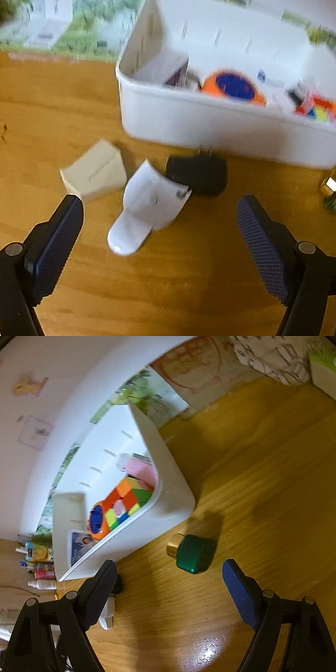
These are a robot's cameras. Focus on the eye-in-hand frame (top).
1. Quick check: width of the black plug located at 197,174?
40 mm.
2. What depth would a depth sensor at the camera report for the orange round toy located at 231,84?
293 mm.
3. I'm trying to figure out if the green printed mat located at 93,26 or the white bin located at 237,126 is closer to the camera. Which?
The white bin.
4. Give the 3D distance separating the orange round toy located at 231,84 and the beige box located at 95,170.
192 mm.
